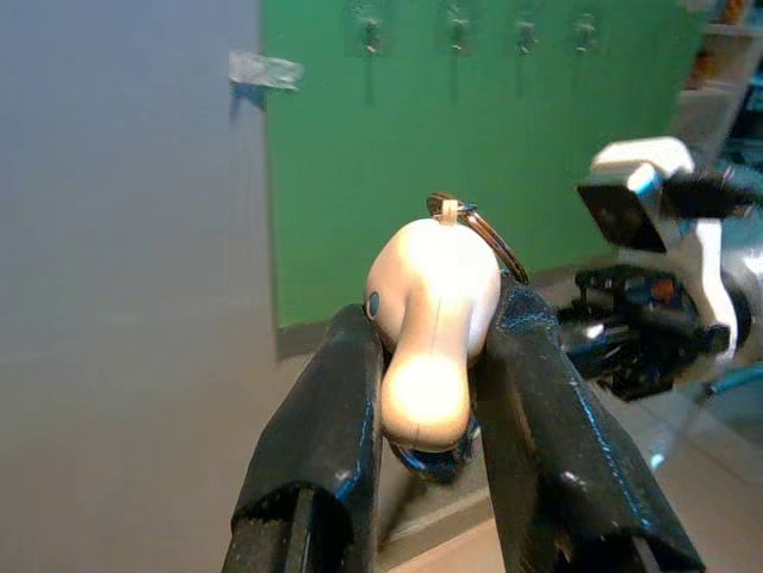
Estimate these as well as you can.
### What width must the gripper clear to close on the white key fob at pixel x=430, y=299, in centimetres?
2.2 cm

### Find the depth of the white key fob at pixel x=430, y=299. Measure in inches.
3.1 in

